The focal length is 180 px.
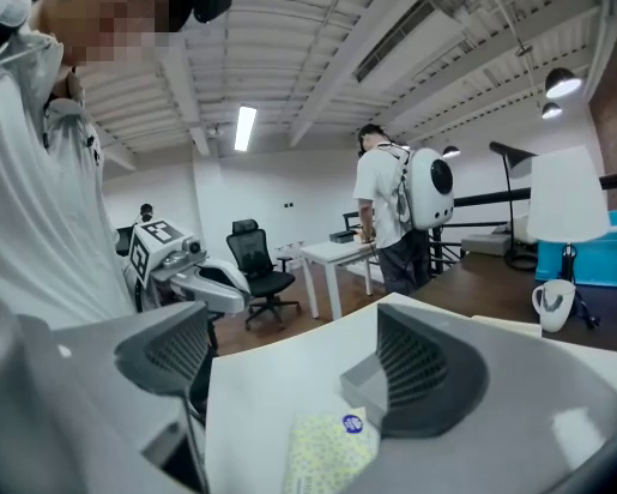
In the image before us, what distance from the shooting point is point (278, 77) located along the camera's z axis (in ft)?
6.078

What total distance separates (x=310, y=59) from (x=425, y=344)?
2.851 meters

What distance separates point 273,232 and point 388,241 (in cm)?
337.7

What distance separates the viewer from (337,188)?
449.7 cm

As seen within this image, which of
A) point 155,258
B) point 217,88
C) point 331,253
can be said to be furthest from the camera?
point 217,88

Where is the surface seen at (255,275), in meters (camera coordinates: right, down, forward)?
(-0.674, 0.373, 2.287)

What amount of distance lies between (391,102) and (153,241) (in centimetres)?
422.5

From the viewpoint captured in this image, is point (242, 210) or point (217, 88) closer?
point (217, 88)

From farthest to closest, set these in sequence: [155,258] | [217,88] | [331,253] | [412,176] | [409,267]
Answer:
[217,88], [331,253], [409,267], [412,176], [155,258]

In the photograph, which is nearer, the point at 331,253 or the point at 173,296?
the point at 173,296

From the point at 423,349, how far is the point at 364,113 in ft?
14.359

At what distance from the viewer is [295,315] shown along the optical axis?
2.266 metres

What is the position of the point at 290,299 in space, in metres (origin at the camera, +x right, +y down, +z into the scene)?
(-0.270, 0.808, 2.777)

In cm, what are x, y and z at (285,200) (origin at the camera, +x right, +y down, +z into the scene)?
(-53.4, -108.4, 413.6)

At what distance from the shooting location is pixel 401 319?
2.91 inches

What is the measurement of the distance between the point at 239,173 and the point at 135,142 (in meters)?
2.347

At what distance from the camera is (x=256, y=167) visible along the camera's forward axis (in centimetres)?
375.3

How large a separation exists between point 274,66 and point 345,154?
3120 millimetres

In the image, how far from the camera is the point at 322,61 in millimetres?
1661

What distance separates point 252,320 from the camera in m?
2.292

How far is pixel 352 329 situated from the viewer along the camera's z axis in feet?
1.609

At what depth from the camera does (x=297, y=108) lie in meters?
2.760

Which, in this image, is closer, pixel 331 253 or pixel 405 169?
pixel 405 169
